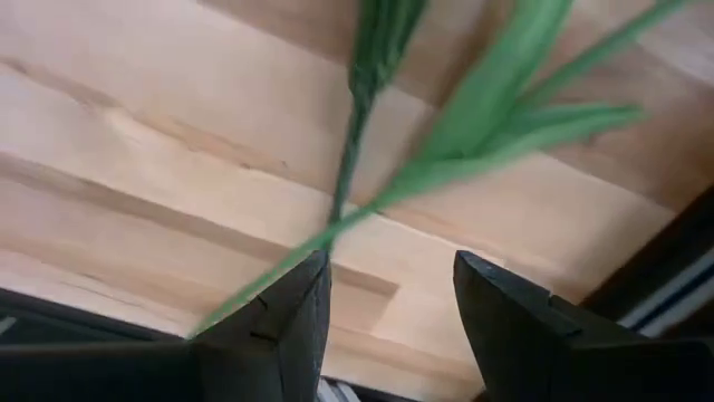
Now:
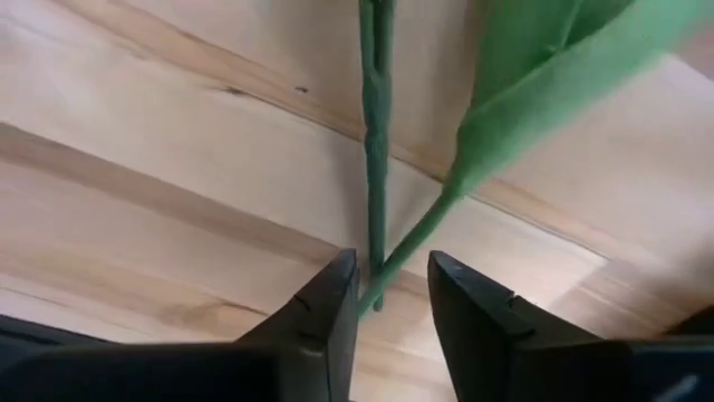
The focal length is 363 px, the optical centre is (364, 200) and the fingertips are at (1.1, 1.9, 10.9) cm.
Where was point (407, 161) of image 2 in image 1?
[351, 201]
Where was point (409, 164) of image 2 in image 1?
[354, 204]
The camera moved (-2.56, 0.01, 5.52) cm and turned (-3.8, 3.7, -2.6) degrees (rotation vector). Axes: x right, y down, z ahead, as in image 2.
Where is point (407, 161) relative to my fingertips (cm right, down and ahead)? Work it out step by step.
Same point in image 1: (351, 201)
Lens distortion: small
Without the rotation = (351, 201) rotated by (3.8, -3.7, 2.6) degrees = (328, 176)
Shift in x = 328 - 407 = -79 px
Pixels from centre = 328 - 364 = -36 px
Depth = (focal length * move right - pixels from centre * move ahead) / shift = (363 * (-2.56) - (-36) * 5.52) / (-79) = (-929.28 - (-198.72)) / (-79) = -730.56 / (-79) = 9.2 cm
Right of the camera = (x - centre x) * depth / focal length = (407 - 364) * 9.2 / 363 = 1.1 cm
Down from the camera = (y - centre y) * depth / focal length = (161 - 200) * 9.2 / 363 = -1.0 cm
From the fingertips = (right, down, depth) - fingertips = (1.1, -1.0, 9.2) - (1.1, 1.9, 10.9) = (0.0, -2.9, -1.7) cm
Between the fingers? no
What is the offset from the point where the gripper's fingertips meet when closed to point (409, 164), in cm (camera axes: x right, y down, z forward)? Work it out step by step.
Same point in image 1: (354, 204)
Lens distortion: small
Without the rotation = (354, 204) rotated by (3.8, -3.7, 2.6) degrees = (331, 179)
Shift in x = 331 - 409 = -78 px
Pixels from centre = 331 - 364 = -33 px
Depth = (focal length * move right - pixels from centre * move ahead) / shift = (363 * (-2.56) - (-33) * 5.52) / (-78) = (-929.28 - (-182.16)) / (-78) = -747.12 / (-78) = 9.6 cm
Right of the camera = (x - centre x) * depth / focal length = (409 - 364) * 9.6 / 363 = 1.2 cm
Down from the camera = (y - centre y) * depth / focal length = (164 - 200) * 9.6 / 363 = -1.0 cm
From the fingertips = (right, down, depth) - fingertips = (1.2, -1.0, 9.6) - (1.1, 1.9, 10.9) = (0.1, -2.9, -1.3) cm
Between the fingers? no
